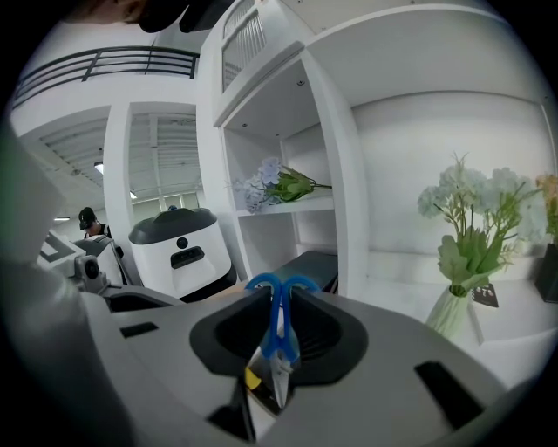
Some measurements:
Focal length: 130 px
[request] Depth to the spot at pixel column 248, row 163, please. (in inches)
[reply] 14.1
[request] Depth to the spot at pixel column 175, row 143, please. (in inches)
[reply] 78.9
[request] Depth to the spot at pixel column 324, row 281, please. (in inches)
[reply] 10.7
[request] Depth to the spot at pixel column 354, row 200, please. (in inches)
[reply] 7.4
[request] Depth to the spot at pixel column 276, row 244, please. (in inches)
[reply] 17.6
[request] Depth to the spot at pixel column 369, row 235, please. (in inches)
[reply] 13.3
